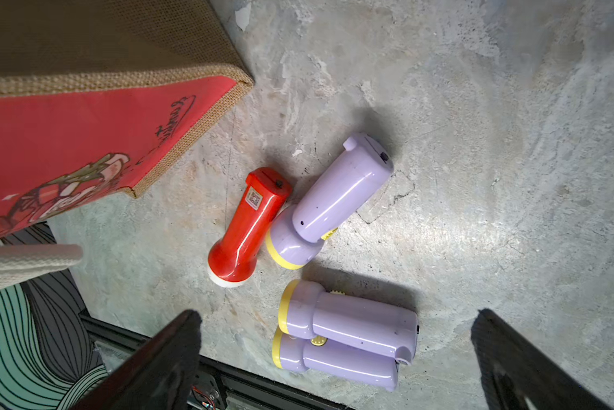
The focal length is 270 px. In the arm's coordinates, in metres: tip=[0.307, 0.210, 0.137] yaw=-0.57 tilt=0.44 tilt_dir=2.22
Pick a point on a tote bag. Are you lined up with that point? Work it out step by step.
Tote bag: at (60, 12)
Spot straight below the gripper: (403, 187)
Offset right in the picture ≈ -0.172 m
Offset up in the picture ≈ 0.105 m
Picture right, in the arm's axes = (cos(yaw), sin(yaw)) = (cos(-0.57), sin(-0.57)) = (0.842, -0.540)
Picture up, in the arm's axes = (-sin(yaw), cos(yaw)) = (0.540, 0.842)
Move = offset right × picture right + offset up × picture up = -0.172 × (0.842, -0.540) + 0.105 × (0.540, 0.842) = (-0.088, 0.181) m
Target = tip + move = (0.307, 0.210) + (-0.088, 0.181) = (0.219, 0.391) m
Distance to move = √((-0.088)² + 0.181²) = 0.201 m
Lined up (within 0.02 m)? 0.201 ≥ 0.02, so no
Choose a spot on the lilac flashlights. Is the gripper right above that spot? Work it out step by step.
Lilac flashlights: at (338, 190)
Spot straight below the gripper: (403, 187)
Offset right in the picture ≈ -0.039 m
Offset up in the picture ≈ 0.003 m
Picture right, in the arm's axes = (cos(yaw), sin(yaw)) = (cos(-0.57), sin(-0.57)) = (0.842, -0.540)
Picture up, in the arm's axes = (-sin(yaw), cos(yaw)) = (0.540, 0.842)
Move = offset right × picture right + offset up × picture up = -0.039 × (0.842, -0.540) + 0.003 × (0.540, 0.842) = (-0.031, 0.024) m
Target = tip + move = (0.307, 0.210) + (-0.031, 0.024) = (0.276, 0.234) m
Distance to move = √((-0.031)² + 0.024²) = 0.039 m
Lined up (within 0.02 m)? 0.039 ≥ 0.02, so no
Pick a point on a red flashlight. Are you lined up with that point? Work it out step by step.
Red flashlight: at (247, 224)
Spot straight below the gripper: (403, 187)
Offset right in the picture ≈ -0.126 m
Offset up in the picture ≈ -0.043 m
Picture right, in the arm's axes = (cos(yaw), sin(yaw)) = (cos(-0.57), sin(-0.57)) = (0.842, -0.540)
Picture up, in the arm's axes = (-sin(yaw), cos(yaw)) = (0.540, 0.842)
Move = offset right × picture right + offset up × picture up = -0.126 × (0.842, -0.540) + (-0.043) × (0.540, 0.842) = (-0.129, 0.032) m
Target = tip + move = (0.307, 0.210) + (-0.129, 0.032) = (0.178, 0.242) m
Distance to move = √((-0.129)² + 0.032²) = 0.133 m
Lined up (within 0.02 m)? 0.133 ≥ 0.02, so no
